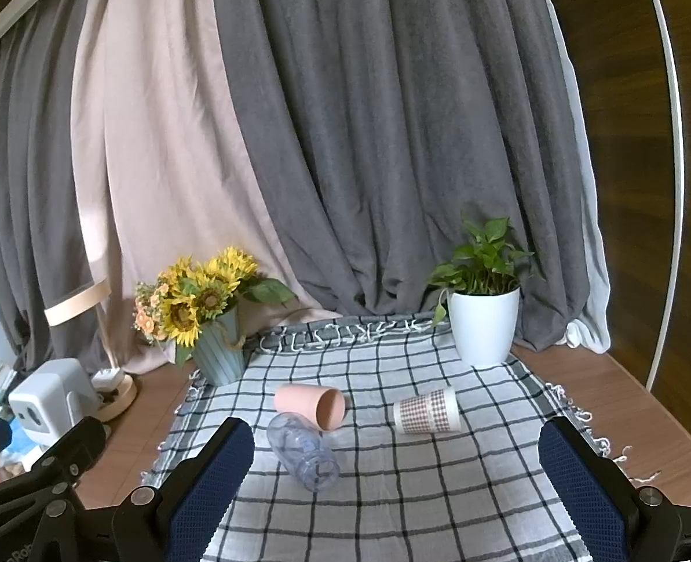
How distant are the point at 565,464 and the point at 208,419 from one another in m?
0.667

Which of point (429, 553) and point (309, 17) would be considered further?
point (309, 17)

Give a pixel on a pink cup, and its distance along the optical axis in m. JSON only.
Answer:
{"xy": [311, 405], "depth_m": 0.525}

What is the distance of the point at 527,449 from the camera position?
1.356ft

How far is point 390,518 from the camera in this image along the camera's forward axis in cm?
36.1

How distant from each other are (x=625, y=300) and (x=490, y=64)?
0.527 m

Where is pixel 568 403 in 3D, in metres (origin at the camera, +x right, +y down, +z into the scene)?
(0.358, 0.195, 0.473)

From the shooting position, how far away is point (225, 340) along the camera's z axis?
700 millimetres

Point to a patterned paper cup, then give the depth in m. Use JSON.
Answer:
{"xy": [427, 411], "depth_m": 0.474}

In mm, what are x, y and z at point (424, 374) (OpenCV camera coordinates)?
(149, 176, 650)

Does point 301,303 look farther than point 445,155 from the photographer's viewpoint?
Yes

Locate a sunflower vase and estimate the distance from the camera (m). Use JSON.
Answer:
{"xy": [217, 347], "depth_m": 0.693}

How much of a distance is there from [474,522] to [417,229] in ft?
1.795

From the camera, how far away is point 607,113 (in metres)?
0.477

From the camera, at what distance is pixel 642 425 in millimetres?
379

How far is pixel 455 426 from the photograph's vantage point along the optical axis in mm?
461

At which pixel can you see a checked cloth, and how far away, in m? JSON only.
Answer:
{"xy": [391, 547], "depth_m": 0.319}

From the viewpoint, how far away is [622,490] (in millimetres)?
53

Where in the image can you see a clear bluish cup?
[302,452]

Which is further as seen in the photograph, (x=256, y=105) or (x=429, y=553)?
(x=256, y=105)

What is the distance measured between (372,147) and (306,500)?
64.3 centimetres

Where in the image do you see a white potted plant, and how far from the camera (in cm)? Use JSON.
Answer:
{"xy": [483, 321], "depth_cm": 59.6}

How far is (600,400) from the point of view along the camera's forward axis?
1.529 feet
